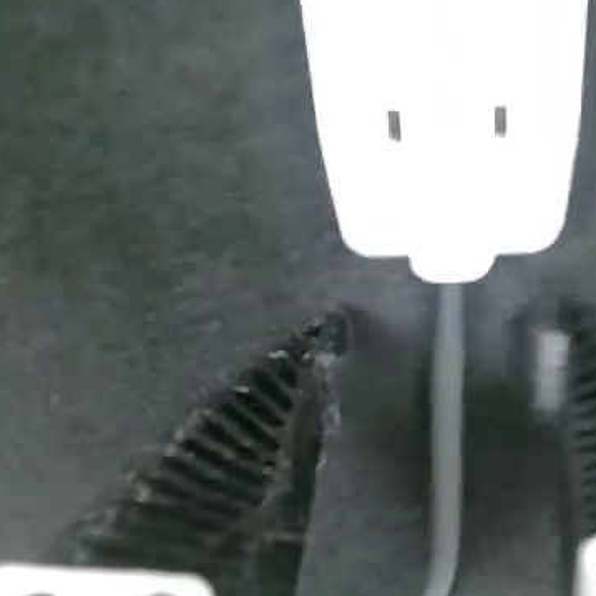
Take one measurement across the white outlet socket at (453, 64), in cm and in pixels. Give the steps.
True size ≈ 3.5 cm
Opposite edges: (309, 64), (583, 64)
Size in pixels = 583 - 309 = 274 px
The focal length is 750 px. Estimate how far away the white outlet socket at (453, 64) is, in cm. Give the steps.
Distance = focal length * true size / size in pixels = 750 * 3.5 / 274 = 9.6 cm
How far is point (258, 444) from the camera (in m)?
0.096
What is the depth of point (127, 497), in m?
0.085
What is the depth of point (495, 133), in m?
0.101
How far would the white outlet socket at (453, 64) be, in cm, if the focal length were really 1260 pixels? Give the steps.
Distance = focal length * true size / size in pixels = 1260 * 3.5 / 274 = 16.1 cm
